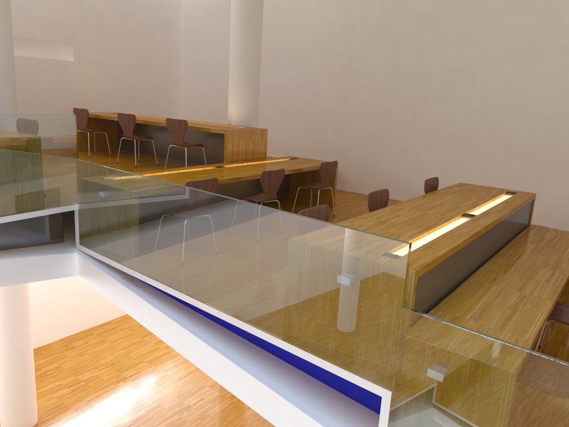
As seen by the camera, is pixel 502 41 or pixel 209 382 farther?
pixel 209 382

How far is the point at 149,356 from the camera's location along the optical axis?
8215 millimetres

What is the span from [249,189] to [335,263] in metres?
3.72

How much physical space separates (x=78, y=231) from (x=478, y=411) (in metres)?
3.57

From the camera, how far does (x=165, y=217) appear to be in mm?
3513

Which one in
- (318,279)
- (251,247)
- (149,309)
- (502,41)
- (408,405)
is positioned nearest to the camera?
(408,405)

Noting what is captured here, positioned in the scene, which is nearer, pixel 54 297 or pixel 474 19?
pixel 474 19

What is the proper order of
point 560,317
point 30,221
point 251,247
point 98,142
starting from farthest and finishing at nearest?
point 98,142 → point 30,221 → point 560,317 → point 251,247

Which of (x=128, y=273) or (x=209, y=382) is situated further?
(x=209, y=382)

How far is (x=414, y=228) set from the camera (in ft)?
10.7

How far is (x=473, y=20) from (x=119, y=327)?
7.69m

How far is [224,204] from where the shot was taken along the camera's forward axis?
3.08 metres

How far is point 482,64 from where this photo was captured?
250 inches

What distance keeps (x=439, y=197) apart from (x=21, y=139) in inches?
138

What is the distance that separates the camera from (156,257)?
366cm

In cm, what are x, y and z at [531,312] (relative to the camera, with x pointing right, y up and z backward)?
(140, -56, -280)

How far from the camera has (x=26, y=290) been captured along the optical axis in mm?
6012

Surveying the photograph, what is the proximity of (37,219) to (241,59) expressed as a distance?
3412 mm

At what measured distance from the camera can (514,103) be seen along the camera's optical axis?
245 inches

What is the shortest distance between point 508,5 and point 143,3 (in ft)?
19.7

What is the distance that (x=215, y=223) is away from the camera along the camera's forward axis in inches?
125

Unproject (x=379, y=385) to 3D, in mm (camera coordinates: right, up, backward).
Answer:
(482, -875, -2507)

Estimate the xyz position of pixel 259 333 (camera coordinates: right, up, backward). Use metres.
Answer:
(-0.16, -0.74, -3.04)
